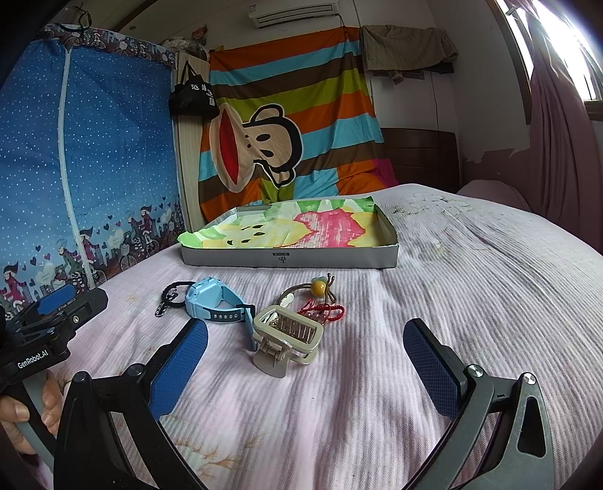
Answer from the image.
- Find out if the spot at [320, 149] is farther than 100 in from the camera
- no
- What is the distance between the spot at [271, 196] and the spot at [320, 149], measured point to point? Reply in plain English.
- The distance of the spot at [271, 196] from the spot at [320, 149] is about 18.7 in.
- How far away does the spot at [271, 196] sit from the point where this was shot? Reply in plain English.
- The spot at [271, 196] sits 55.3 in from the camera.
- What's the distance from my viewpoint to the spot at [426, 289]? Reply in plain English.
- From the lens, the spot at [426, 289] is about 8.7 in away.
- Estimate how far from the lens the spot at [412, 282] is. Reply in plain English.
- By my estimate, the spot at [412, 282] is 9.5 in from the camera.
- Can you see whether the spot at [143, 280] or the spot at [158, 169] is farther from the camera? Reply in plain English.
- From the camera's viewpoint, the farther of the spot at [143, 280] and the spot at [158, 169] is the spot at [158, 169].
